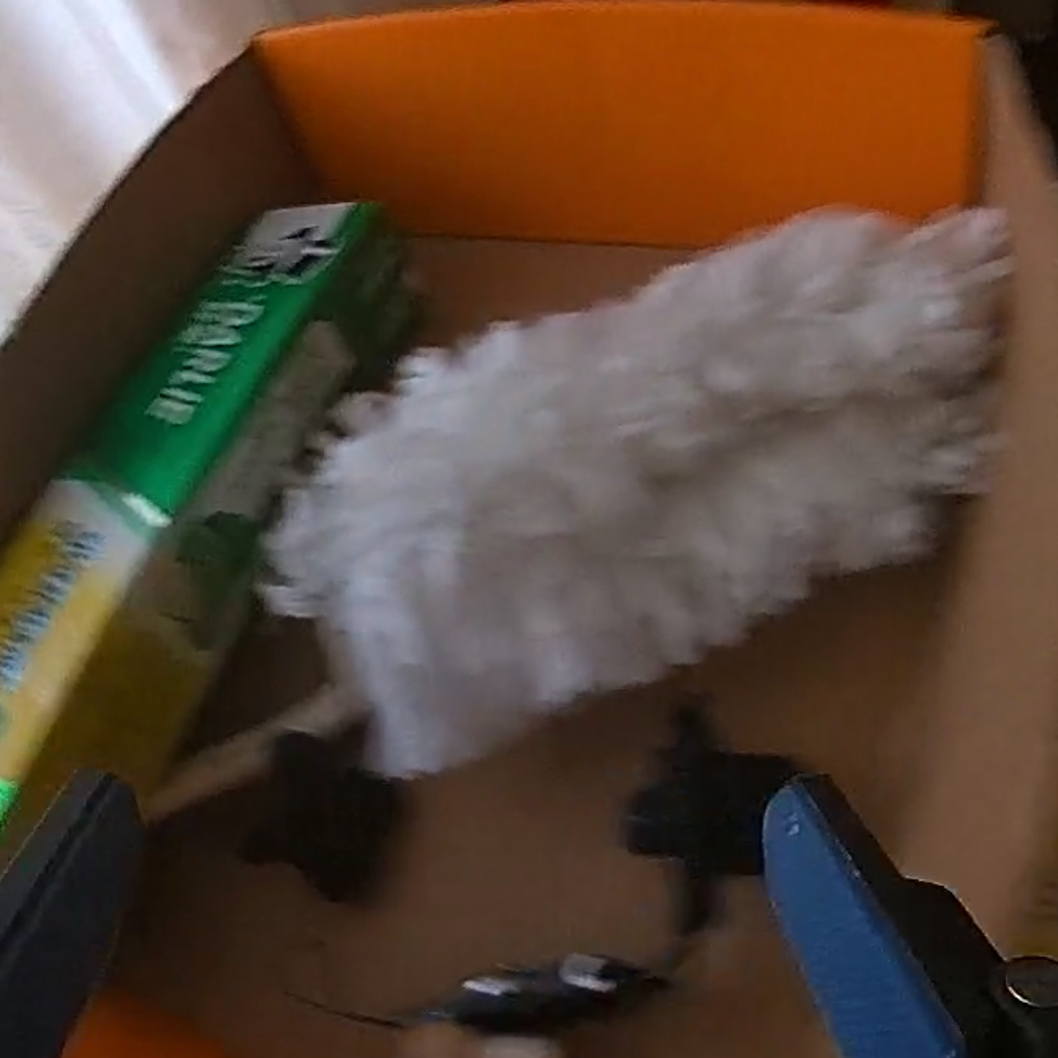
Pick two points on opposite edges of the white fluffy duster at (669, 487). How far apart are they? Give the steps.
Actual size ≈ 8.4 cm
Edge pixels: (591, 307), (736, 642)
Size in the image = √((736 - 591)² + (642 - 307)²) = 365 px
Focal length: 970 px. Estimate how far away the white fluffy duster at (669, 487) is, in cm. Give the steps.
Depth = focal length · actual size / size in the image = 970 · 8.4 / 365 = 22.3 cm
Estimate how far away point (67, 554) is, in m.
0.246
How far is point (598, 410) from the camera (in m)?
0.214
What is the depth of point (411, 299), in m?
0.317
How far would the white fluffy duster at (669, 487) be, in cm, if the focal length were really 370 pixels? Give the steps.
Depth = focal length · actual size / size in the image = 370 · 8.4 / 365 = 8.5 cm
